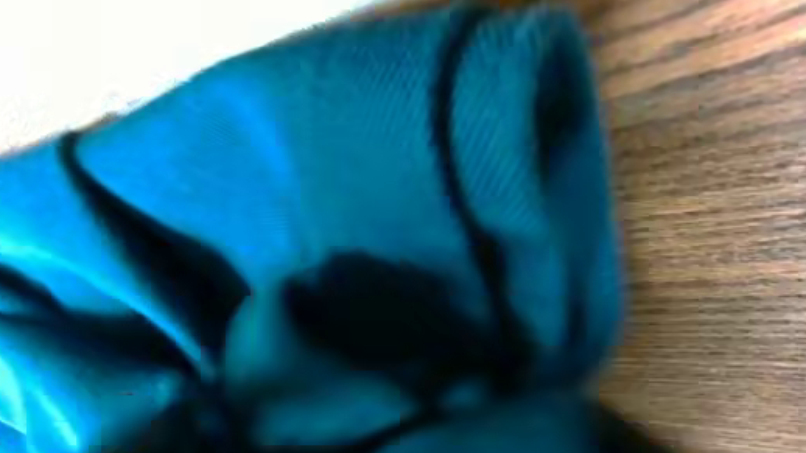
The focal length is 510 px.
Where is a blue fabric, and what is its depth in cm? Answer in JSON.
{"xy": [388, 140], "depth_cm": 7.3}
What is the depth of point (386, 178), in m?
0.077
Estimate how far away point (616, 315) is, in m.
0.082
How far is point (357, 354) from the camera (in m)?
0.096
